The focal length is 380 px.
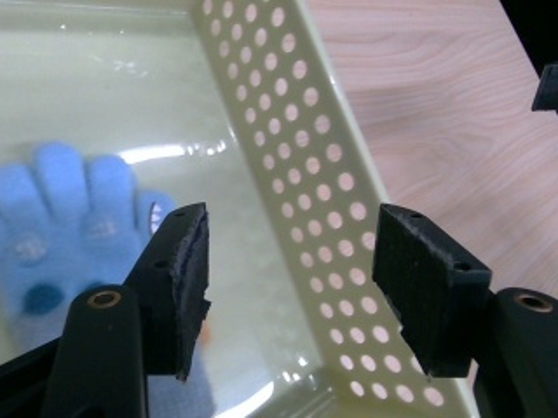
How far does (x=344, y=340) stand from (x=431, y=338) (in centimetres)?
14.0

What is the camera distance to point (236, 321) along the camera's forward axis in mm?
208

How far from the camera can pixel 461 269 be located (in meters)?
0.073

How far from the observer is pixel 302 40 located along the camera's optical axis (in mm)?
184

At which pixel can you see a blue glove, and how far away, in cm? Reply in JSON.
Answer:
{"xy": [65, 235], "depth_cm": 15.3}

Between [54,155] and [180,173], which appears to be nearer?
[54,155]

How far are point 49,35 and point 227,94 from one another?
101mm

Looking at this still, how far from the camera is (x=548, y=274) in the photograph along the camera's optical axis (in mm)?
407

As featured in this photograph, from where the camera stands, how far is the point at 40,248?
146 mm

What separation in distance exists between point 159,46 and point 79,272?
5.86 inches

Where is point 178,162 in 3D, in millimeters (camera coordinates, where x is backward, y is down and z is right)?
(-214, -26, -58)

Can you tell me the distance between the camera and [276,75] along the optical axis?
0.202m

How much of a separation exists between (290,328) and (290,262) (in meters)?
0.039

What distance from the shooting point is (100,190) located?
171 millimetres

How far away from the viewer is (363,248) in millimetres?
185

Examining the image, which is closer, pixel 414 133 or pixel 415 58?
pixel 414 133

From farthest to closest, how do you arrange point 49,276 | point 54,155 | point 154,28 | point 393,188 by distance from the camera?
point 393,188 > point 154,28 > point 54,155 > point 49,276

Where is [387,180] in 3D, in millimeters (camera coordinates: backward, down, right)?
(-311, -23, 88)
